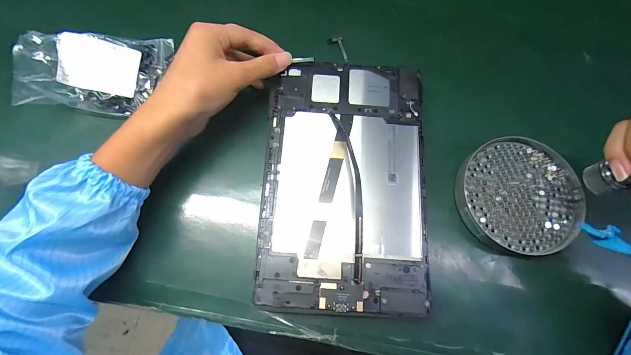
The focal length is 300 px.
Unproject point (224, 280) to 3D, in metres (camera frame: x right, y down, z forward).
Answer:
(-0.086, 0.097, 0.283)

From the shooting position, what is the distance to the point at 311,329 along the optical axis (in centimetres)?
26.8

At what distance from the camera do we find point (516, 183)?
297 millimetres

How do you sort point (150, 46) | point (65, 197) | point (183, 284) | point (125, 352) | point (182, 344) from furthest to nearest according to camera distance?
1. point (125, 352)
2. point (182, 344)
3. point (150, 46)
4. point (183, 284)
5. point (65, 197)

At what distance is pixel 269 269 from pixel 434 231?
163mm

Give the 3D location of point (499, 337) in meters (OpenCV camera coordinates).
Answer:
(0.166, 0.144, 0.269)

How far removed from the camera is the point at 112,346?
0.92 metres

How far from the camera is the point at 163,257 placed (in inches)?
11.19

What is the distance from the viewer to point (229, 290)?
0.919ft

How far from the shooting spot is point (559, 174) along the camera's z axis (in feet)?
0.98

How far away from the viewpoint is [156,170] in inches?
10.44

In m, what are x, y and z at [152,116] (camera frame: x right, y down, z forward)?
(-0.131, -0.049, 0.239)

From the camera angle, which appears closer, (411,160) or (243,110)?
(411,160)

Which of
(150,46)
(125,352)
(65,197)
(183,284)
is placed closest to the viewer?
(65,197)

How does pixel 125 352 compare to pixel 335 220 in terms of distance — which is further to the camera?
pixel 125 352

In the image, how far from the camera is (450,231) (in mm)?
295

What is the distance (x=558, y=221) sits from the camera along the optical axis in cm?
28.6

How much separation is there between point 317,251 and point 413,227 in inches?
3.52

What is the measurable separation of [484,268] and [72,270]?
34.8 cm

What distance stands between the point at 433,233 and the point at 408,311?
0.08m

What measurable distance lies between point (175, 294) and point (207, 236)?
0.191 ft

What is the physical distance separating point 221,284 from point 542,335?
302mm
